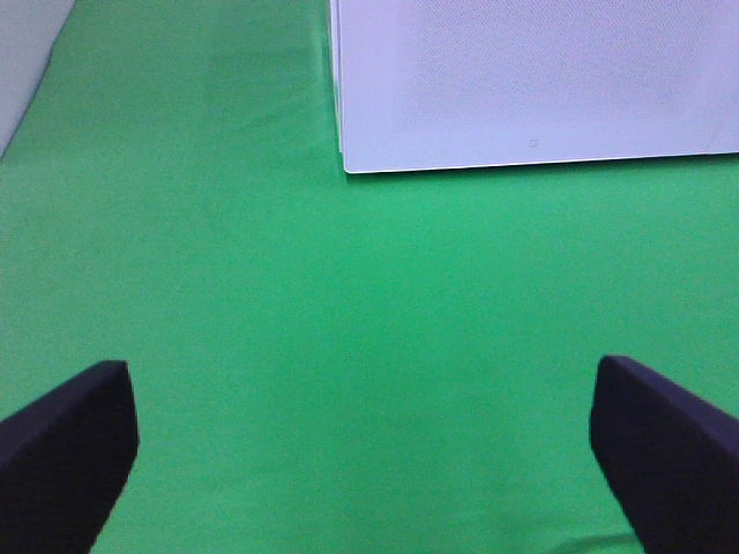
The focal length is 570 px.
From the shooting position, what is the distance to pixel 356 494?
345 mm

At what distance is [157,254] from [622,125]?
0.407 meters

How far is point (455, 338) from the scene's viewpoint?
0.413 m

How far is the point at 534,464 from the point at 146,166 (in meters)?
0.423

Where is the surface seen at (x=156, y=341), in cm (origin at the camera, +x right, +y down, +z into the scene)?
(-15.4, 6.5, 41.8)

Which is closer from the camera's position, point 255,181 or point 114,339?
point 114,339

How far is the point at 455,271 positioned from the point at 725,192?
255mm

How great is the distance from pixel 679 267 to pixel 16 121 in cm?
63.6

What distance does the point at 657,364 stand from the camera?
1.299 feet

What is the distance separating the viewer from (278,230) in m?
0.486

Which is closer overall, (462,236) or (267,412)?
(267,412)

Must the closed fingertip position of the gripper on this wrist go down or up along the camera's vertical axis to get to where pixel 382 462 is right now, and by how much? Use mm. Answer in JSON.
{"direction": "down", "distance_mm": 100}

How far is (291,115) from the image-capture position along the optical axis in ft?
1.934

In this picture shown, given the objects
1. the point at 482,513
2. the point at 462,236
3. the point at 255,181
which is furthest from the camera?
the point at 255,181

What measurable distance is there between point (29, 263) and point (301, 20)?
43.2cm

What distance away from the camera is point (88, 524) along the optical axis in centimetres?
10.2

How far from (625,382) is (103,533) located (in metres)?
0.334

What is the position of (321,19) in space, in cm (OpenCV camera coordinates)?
(-5.7, -29.0, 71.4)

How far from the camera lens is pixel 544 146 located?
50.2cm

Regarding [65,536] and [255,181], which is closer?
[65,536]

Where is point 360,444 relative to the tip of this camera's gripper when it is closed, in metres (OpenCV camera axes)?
(-0.004, 0.091, 0.244)

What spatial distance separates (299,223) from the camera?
1.610 ft

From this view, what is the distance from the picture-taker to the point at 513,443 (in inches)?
14.28

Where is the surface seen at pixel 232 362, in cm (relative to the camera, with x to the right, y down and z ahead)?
(-9.5, 7.9, 40.5)

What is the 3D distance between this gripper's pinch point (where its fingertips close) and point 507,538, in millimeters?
258

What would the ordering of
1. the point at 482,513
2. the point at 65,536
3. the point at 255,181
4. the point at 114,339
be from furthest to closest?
the point at 255,181, the point at 114,339, the point at 482,513, the point at 65,536

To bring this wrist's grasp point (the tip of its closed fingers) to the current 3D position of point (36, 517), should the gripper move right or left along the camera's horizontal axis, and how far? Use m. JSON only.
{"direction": "left", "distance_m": 0.050}
